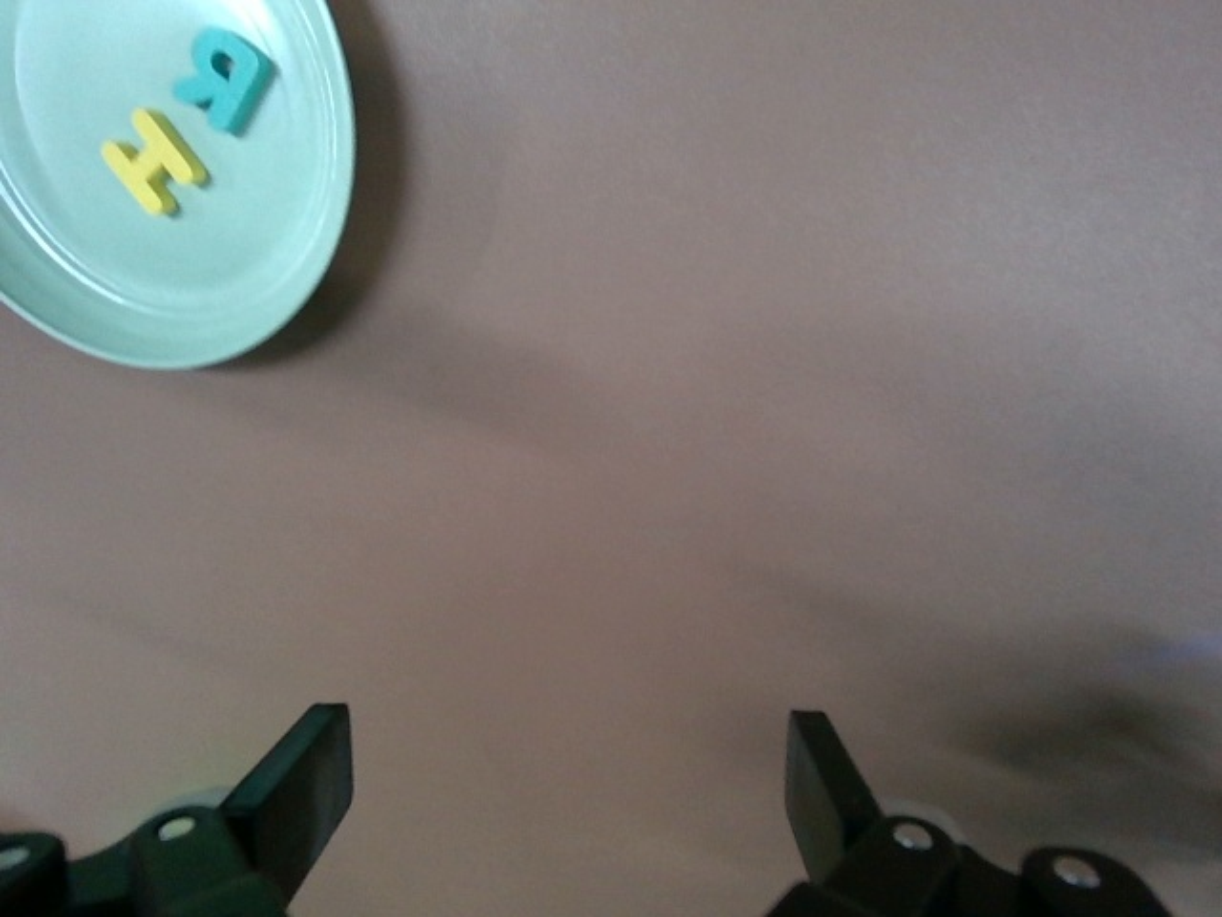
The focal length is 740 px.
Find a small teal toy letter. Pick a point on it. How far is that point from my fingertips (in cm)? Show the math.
Where the fingertips would meet: at (570, 746), depth ~ 16.4 cm
Small teal toy letter: at (231, 81), depth ~ 28.1 cm
Ahead = object depth - fingertip depth = 28.1 - 16.4 = 11.7 cm
Right of the fingertips ~ -13.7 cm
Down from the fingertips ~ -21.0 cm
Total distance = sqrt(ahead**2 + right**2 + down**2) = sqrt(11.7**2 + (-13.7)**2 + (-21.0)**2) = 27.7 cm
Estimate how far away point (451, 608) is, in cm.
37.0
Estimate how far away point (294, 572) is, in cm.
37.5
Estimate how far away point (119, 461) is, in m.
0.36
